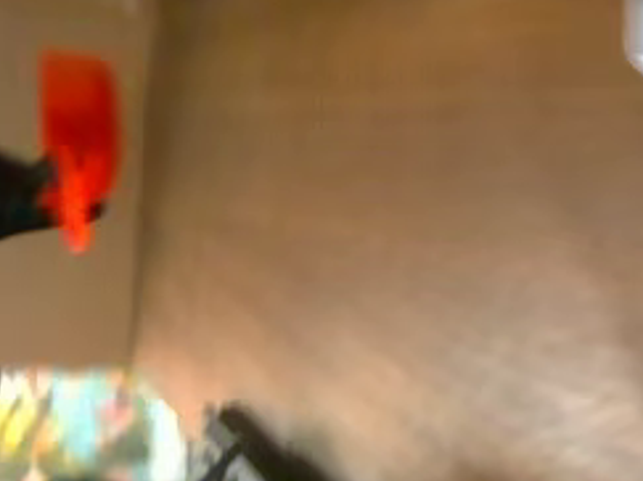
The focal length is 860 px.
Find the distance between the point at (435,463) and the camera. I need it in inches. Its depth is about 14.9 inches.
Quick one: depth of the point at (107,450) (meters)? Its depth is about 2.697 meters.
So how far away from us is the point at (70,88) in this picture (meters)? It's 0.308 meters away.
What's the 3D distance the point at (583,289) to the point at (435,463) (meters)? Just about 0.123 meters.
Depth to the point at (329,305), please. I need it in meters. Its depth is about 0.481 meters.
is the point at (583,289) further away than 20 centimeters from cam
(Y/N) Y
